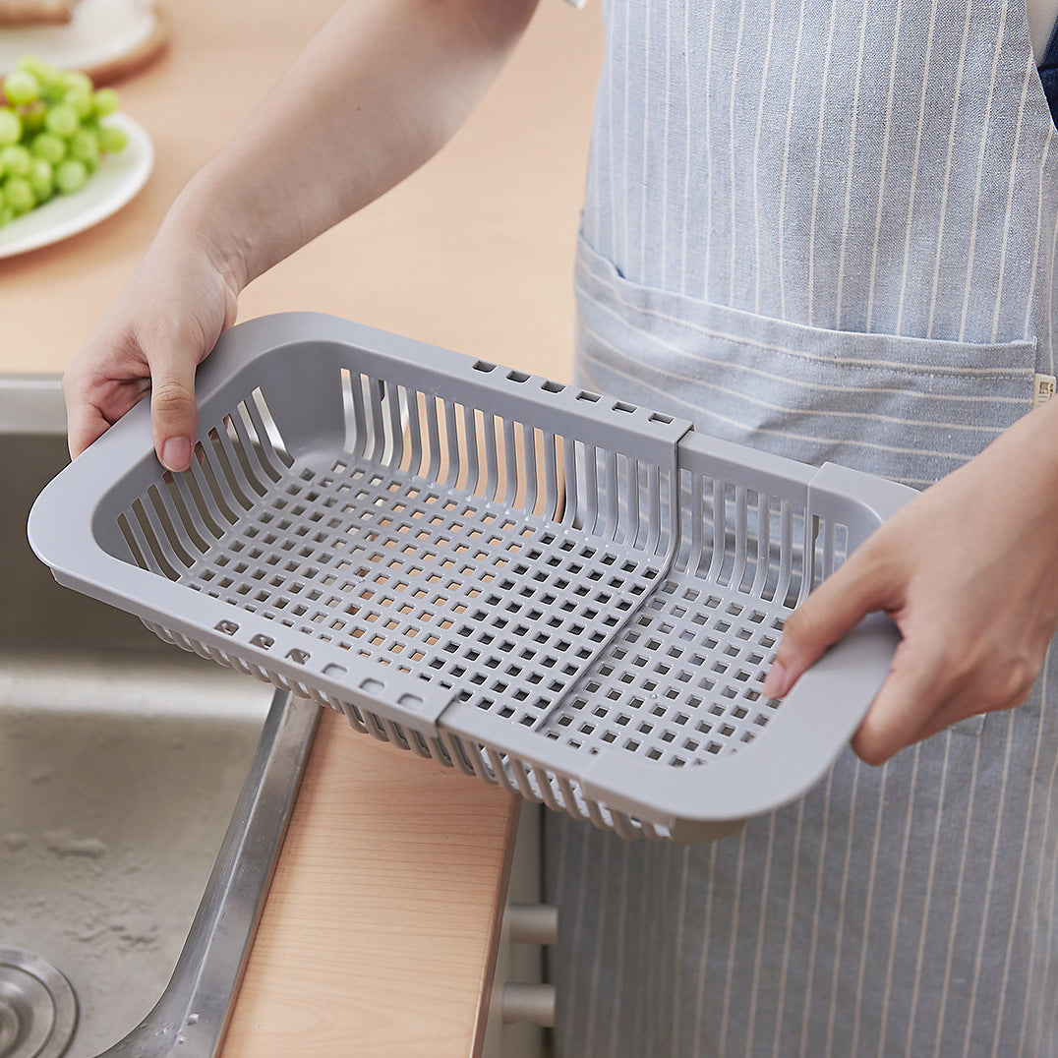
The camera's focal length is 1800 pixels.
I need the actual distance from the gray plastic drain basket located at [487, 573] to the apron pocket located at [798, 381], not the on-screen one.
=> Approx. 183 millimetres.
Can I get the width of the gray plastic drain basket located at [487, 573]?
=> Approx. 174 millimetres.
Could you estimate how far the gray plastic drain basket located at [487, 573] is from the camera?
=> Approx. 823 millimetres.
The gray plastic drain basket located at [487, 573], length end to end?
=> Approx. 368 millimetres.
